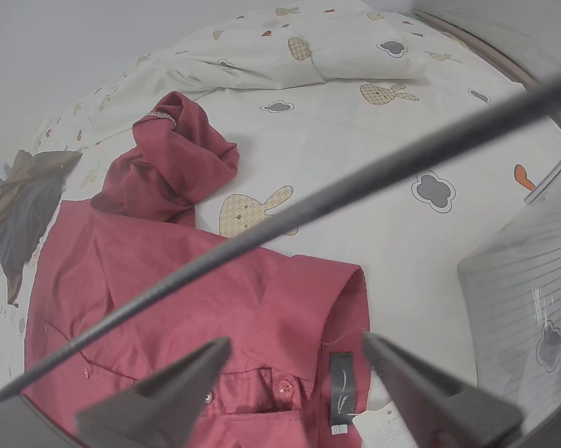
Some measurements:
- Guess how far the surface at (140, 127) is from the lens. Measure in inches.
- 6.3 inches
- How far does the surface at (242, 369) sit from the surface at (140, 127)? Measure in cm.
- 21.6 centimeters
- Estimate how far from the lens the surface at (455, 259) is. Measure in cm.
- 13.2 centimeters
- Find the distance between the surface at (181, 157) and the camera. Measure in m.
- 0.172 meters
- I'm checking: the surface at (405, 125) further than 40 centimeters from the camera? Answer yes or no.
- No
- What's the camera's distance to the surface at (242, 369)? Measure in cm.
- 11.2 centimeters
